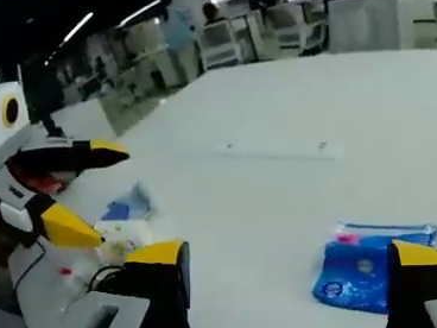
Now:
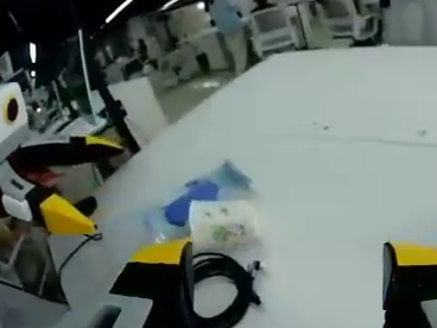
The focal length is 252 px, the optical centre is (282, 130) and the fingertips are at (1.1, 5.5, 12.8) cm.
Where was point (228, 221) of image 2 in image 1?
[123, 238]
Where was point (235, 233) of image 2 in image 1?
[128, 248]
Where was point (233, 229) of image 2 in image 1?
[126, 245]
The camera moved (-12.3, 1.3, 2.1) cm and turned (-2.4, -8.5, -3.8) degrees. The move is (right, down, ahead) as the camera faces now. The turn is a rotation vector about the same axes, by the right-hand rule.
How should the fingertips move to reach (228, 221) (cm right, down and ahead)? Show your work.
Match in image 1: (123, 238)
Lens distortion: too large to triangulate
Depth by eye ≈ 29.5 cm
Right of the camera ≈ -6.7 cm
Down from the camera ≈ 11.4 cm
Offset = (right, down, depth) − fingertips = (-6.7, 11.4, 29.5) − (1.1, 5.5, 12.8) = (-7.8, 5.9, 16.7) cm
Between the fingers? no
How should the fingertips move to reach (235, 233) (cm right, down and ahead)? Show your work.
Match in image 1: (128, 248)
Lens distortion: too large to triangulate
Depth by eye ≈ 29.4 cm
Right of the camera ≈ -5.9 cm
Down from the camera ≈ 13.0 cm
Offset = (right, down, depth) − fingertips = (-5.9, 13.0, 29.4) − (1.1, 5.5, 12.8) = (-7.0, 7.5, 16.6) cm
Between the fingers? no
